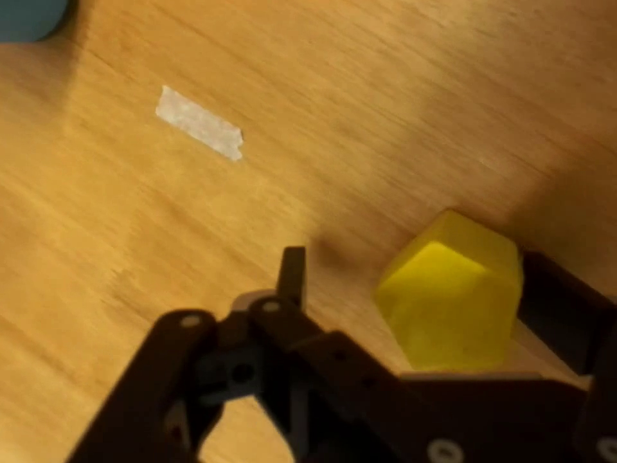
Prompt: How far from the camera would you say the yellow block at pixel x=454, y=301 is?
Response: 5.4 in

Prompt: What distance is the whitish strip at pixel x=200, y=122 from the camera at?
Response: 8.0 in

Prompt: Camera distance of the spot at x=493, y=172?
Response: 6.4 in

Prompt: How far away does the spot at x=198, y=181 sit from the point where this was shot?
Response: 8.3 in

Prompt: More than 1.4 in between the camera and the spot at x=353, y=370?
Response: Yes

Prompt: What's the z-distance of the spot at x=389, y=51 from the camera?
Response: 6.5 in

